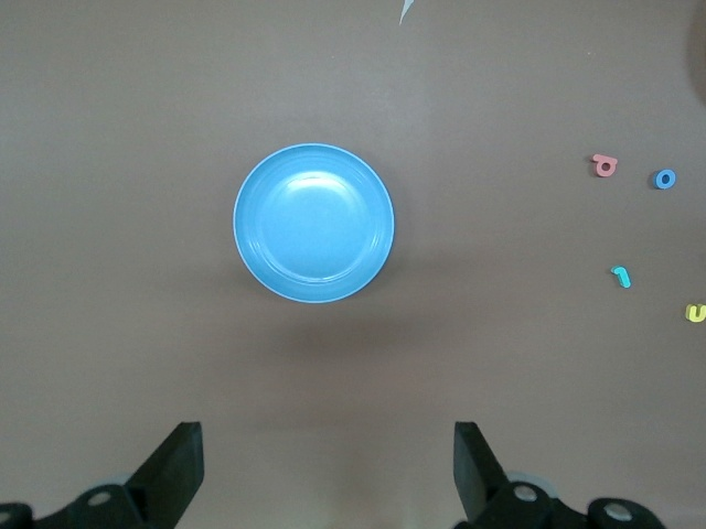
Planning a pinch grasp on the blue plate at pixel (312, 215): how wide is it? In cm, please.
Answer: 19.6 centimeters
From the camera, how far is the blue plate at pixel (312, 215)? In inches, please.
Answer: 21.4 inches
